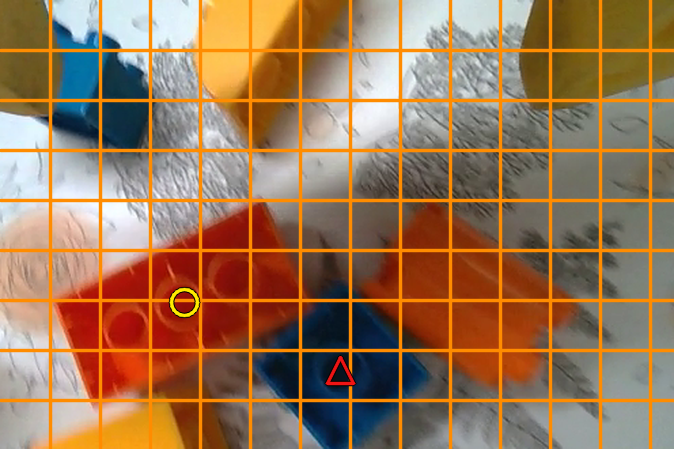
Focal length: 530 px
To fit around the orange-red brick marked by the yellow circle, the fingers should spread 1.2 in.
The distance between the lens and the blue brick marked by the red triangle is 5.3 in.
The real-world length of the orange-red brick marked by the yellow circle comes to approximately 2.5 in.
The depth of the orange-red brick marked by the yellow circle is 5.6 in.
